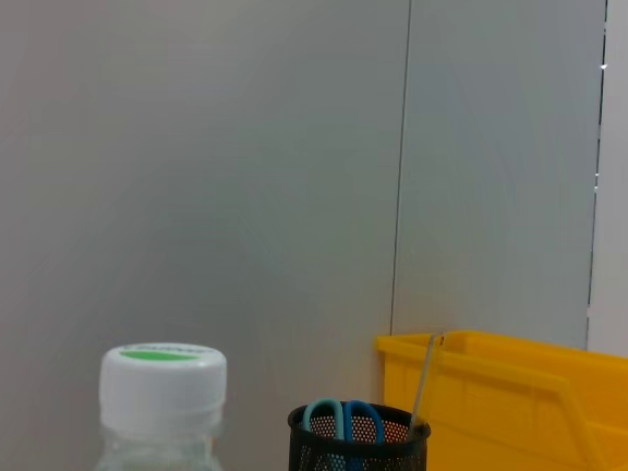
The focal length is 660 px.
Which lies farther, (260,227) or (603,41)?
(603,41)

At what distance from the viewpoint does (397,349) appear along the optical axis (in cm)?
58.2

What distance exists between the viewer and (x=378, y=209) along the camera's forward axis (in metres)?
0.606

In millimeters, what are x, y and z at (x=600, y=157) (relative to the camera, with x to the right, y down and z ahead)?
(382, -104, 903)

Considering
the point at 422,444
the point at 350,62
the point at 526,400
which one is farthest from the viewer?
the point at 350,62

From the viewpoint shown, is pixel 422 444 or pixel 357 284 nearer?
pixel 422 444

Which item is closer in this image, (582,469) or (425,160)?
(582,469)

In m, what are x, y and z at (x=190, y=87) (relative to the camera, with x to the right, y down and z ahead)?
(-0.087, -0.104, 0.469)

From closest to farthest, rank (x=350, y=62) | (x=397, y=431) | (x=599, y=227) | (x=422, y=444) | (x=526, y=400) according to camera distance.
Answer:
(x=422, y=444) → (x=397, y=431) → (x=526, y=400) → (x=350, y=62) → (x=599, y=227)

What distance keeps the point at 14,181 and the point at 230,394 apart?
21.8 centimetres

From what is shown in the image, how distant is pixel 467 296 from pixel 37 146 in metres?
0.463

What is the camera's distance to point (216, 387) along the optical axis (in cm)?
15.9

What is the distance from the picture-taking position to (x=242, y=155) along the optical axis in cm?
50.1

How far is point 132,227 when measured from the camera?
0.443 meters

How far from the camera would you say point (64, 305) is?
41.4 centimetres

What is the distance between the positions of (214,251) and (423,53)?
303 mm

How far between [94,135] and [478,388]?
34.0 centimetres

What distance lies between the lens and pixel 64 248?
41.3cm

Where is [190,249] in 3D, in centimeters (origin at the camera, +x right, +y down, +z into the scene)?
(-8.8, 1.0, 47.3)

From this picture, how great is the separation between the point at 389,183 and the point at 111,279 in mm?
283

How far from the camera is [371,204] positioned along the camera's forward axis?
23.58 inches

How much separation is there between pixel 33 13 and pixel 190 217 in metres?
0.162

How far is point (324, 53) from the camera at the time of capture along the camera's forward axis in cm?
55.6
